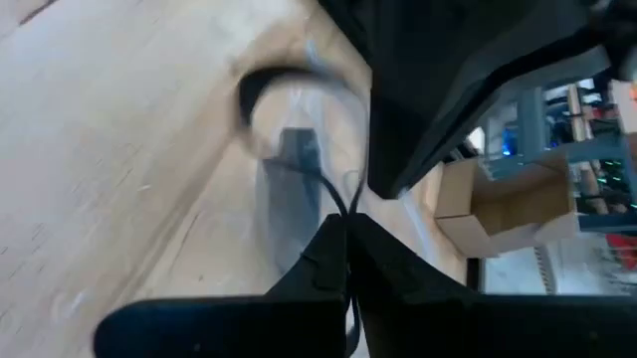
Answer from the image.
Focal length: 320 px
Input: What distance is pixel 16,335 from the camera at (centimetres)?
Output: 14.5
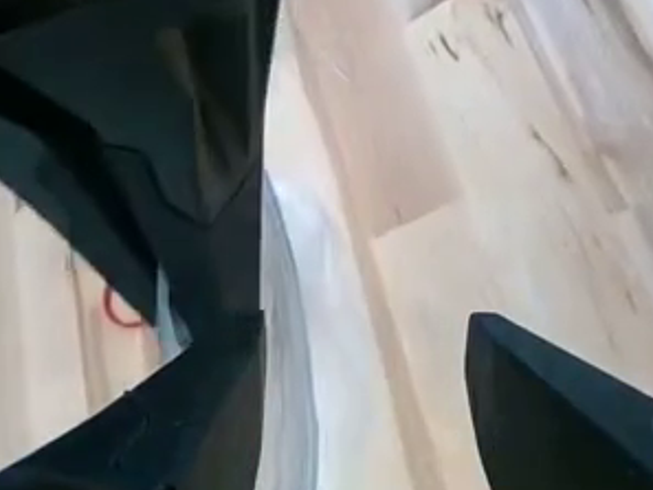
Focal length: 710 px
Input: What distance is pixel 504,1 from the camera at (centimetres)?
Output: 28.1
